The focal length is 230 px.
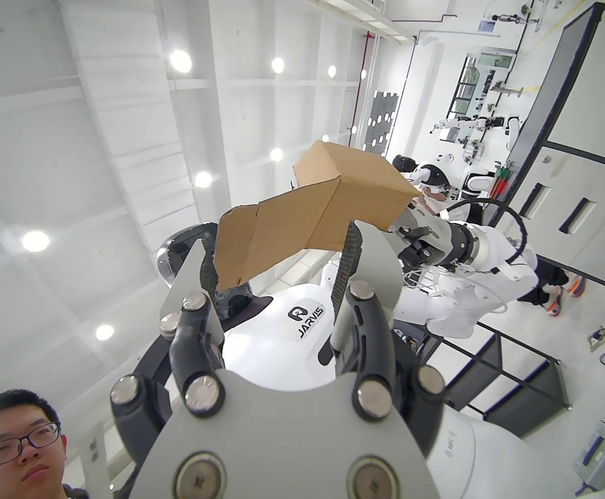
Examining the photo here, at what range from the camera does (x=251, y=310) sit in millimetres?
492

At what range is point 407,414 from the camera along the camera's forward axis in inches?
2.55

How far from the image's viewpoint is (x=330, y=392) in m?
0.06

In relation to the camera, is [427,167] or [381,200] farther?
[427,167]

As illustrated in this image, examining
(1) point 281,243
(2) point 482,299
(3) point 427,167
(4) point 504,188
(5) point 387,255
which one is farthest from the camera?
(3) point 427,167

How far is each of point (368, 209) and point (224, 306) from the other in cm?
40.2

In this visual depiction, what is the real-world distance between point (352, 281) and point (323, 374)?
1.040 ft

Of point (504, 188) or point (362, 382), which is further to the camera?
point (504, 188)

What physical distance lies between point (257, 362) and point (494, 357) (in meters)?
1.76

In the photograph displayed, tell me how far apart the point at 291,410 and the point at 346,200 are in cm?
15.5

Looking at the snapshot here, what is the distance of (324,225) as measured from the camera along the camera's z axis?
0.648 ft

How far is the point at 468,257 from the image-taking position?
0.27 metres

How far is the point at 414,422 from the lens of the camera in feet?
0.20

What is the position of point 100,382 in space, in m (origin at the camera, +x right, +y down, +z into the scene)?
(-2.968, 2.158, 3.409)

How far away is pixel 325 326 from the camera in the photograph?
39.2cm

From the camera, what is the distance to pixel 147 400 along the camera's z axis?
6.6 centimetres

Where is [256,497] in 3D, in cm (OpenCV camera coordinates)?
(-0.7, 5.1, 4.3)

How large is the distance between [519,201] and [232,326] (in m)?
1.00

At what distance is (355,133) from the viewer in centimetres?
642.9

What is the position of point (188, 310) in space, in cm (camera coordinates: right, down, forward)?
(-3.9, 2.5, 8.7)

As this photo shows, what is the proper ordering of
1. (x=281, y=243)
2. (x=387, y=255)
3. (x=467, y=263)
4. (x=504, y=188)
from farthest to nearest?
(x=504, y=188) → (x=467, y=263) → (x=281, y=243) → (x=387, y=255)

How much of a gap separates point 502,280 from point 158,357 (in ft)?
1.22

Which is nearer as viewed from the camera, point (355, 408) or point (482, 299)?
point (355, 408)
